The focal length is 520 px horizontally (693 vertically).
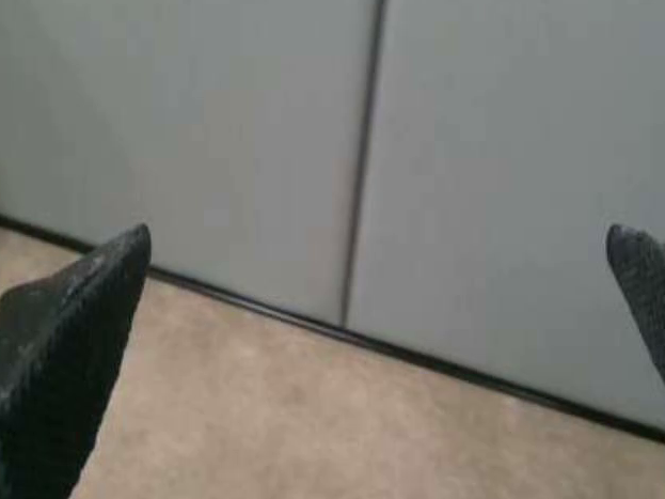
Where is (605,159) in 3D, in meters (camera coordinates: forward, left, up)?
(0.481, -0.256, 0.063)

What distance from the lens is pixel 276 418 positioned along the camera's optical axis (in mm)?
618

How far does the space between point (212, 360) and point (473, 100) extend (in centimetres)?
39.2

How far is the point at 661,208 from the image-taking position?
489 mm

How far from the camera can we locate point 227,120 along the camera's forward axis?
22.67 inches

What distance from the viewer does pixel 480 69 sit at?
0.473 m

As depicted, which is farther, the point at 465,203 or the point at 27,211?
the point at 27,211

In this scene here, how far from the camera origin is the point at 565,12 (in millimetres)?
428

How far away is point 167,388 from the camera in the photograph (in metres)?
0.622

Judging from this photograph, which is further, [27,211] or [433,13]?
[27,211]

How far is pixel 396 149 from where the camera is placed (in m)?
0.540

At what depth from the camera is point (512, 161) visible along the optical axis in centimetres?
51.0

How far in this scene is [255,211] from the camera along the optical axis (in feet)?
2.075

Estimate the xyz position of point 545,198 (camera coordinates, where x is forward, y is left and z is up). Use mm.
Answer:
(518, -215, 39)

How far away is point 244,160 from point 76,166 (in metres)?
0.237

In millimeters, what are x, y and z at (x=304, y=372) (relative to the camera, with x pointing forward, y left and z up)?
(667, 35, -117)

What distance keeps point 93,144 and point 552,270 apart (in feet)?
1.811

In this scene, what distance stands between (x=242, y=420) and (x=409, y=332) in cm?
22.2

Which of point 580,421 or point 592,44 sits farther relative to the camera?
point 580,421

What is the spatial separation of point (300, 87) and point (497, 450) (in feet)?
1.307

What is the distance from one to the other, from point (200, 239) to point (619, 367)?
0.523 metres
